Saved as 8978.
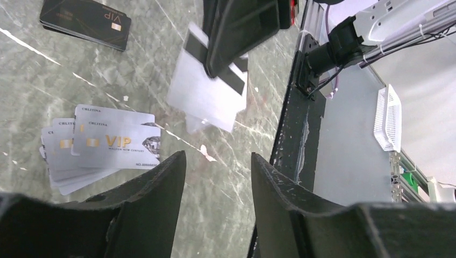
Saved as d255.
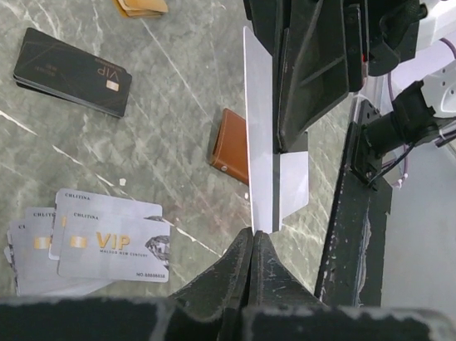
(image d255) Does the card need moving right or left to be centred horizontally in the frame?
right
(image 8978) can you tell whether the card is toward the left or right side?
left
